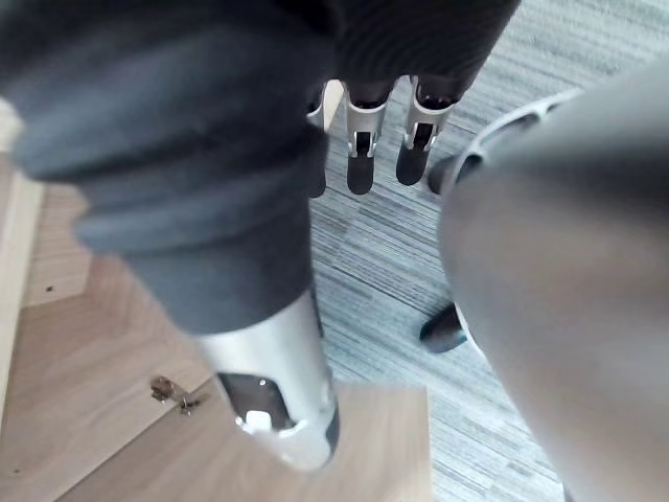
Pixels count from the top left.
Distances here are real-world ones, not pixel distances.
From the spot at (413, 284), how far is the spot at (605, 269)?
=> Around 51.7 cm.
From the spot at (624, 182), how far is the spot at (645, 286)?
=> Around 3.3 cm.
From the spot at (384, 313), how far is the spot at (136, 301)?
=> Around 50.7 cm.
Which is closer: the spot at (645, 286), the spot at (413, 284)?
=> The closer one is the spot at (645, 286).
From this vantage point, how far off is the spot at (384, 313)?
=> The depth is 62.0 cm.
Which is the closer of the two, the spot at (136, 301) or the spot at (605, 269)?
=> The spot at (605, 269), it seems.
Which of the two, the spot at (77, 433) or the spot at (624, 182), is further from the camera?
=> That's the spot at (77, 433).
